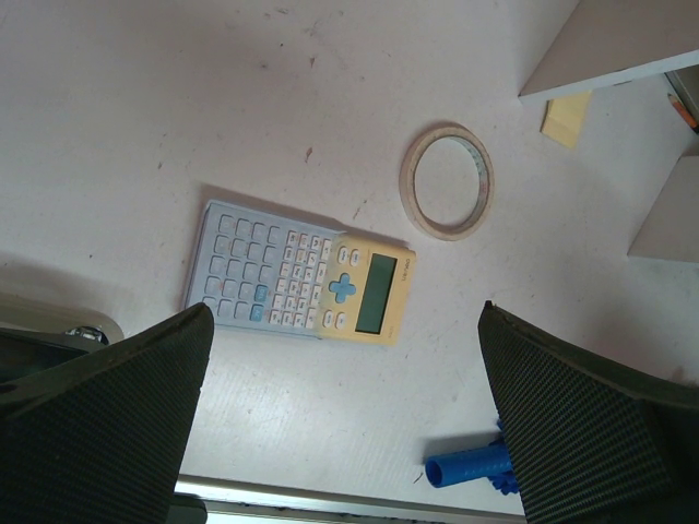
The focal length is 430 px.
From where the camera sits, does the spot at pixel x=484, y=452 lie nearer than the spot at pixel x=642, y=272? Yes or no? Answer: Yes.
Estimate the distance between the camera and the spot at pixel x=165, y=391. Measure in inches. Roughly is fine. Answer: Roughly 4 inches.
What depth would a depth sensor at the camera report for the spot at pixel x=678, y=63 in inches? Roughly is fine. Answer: Roughly 11 inches.
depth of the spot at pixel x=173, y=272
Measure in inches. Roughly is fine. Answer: Roughly 11 inches.
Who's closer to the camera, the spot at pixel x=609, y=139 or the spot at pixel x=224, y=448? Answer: The spot at pixel x=224, y=448.
